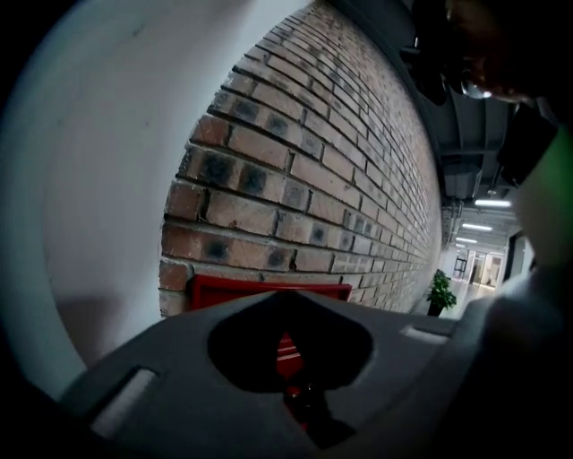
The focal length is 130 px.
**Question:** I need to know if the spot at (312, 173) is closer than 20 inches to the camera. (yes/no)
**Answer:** yes

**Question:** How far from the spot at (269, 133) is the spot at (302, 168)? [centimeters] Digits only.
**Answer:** 9.3

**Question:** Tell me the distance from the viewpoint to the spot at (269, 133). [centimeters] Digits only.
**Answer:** 22.0

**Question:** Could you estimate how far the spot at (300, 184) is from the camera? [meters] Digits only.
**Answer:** 0.262

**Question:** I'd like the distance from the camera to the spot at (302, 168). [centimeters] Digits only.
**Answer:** 26.0

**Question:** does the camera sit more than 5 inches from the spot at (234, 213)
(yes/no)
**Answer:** yes

